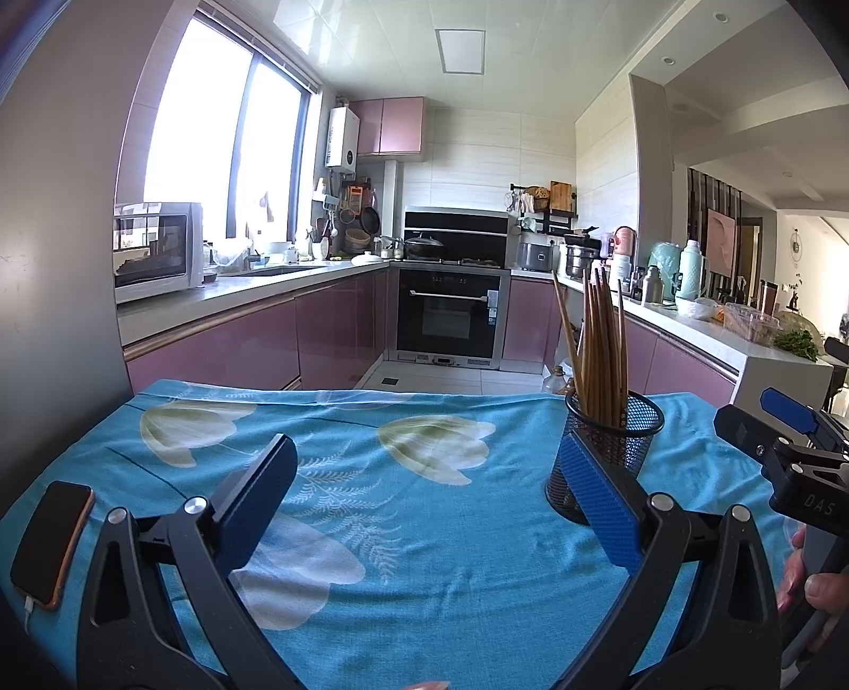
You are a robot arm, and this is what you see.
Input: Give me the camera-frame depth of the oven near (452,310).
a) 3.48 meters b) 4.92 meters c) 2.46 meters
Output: c
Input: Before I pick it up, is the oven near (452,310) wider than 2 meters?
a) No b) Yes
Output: a
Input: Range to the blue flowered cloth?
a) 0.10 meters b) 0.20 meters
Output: b
